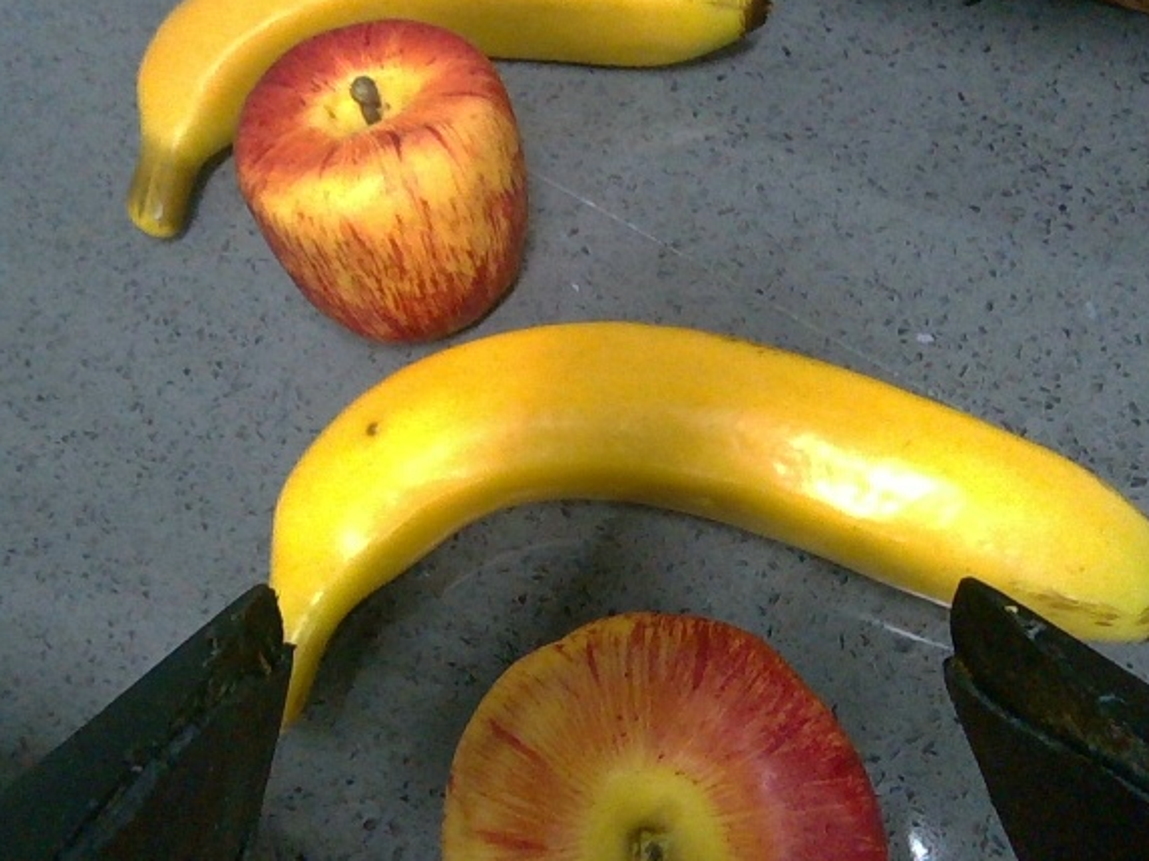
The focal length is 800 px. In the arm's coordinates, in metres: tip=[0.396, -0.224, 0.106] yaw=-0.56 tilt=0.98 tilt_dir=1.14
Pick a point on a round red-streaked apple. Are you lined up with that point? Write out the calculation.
Round red-streaked apple: at (665, 775)
Going straight down, the gripper lands at: (611, 631)
Gap right in the image ≈ 0.007 m
Gap up in the image ≈ -0.020 m
Image right, in the arm's axes = (cos(yaw), sin(yaw)) = (cos(-0.56), sin(-0.56)) = (0.847, -0.531)
Image up, in the arm's axes = (-sin(yaw), cos(yaw)) = (0.531, 0.847)
Move = gap right * image right + gap up * image up = 0.007 * (0.847, -0.531) + (-0.020) * (0.531, 0.847) = (-0.005, -0.021) m
Goal = tip + move = (0.396, -0.224) + (-0.005, -0.021) = (0.391, -0.245) m
Length of the move = sqrt((-0.005)^2 + (-0.021)^2) = 0.022 m
Lined up (within 0.02 m)? 0.022 >= 0.02, so no
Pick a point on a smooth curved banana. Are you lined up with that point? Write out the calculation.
Smooth curved banana: at (690, 444)
Going straight down, the gripper lands at: (611, 631)
Gap right in the image ≈ 0.015 m
Gap up in the image ≈ 0.042 m
Image right, in the arm's axes = (cos(yaw), sin(yaw)) = (cos(-0.56), sin(-0.56)) = (0.847, -0.531)
Image up, in the arm's axes = (-sin(yaw), cos(yaw)) = (0.531, 0.847)
Move = gap right * image right + gap up * image up = 0.015 * (0.847, -0.531) + 0.042 * (0.531, 0.847) = (0.035, 0.028) m
Goal = tip + move = (0.396, -0.224) + (0.035, 0.028) = (0.431, -0.196) m
Length of the move = sqrt(0.035^2 + 0.028^2) = 0.045 m
Lined up (within 0.02 m)? 0.045 >= 0.02, so no
